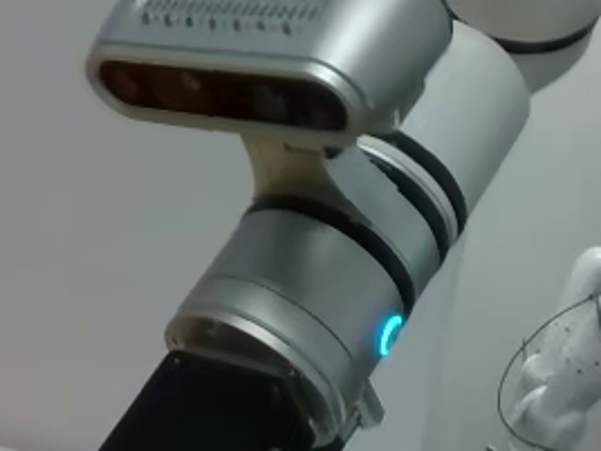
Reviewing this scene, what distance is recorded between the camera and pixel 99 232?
84.8 cm

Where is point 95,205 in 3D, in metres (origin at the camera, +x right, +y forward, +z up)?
(-0.128, 0.846, 0.013)

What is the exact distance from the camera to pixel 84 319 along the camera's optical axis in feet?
2.799

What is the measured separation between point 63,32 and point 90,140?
0.069m

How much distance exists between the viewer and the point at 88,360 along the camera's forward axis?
85.5cm

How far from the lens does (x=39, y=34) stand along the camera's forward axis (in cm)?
84.0

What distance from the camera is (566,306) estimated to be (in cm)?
214.2

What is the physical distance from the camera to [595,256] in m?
2.212

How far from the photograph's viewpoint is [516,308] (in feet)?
8.674

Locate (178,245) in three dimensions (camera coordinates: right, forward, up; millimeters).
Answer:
(-76, 843, -13)

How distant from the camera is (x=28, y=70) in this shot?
2.765 feet

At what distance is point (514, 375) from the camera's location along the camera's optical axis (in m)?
2.141

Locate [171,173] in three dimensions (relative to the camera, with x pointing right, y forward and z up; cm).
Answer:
(-8.0, 84.0, 3.2)

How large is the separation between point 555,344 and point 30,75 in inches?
52.53
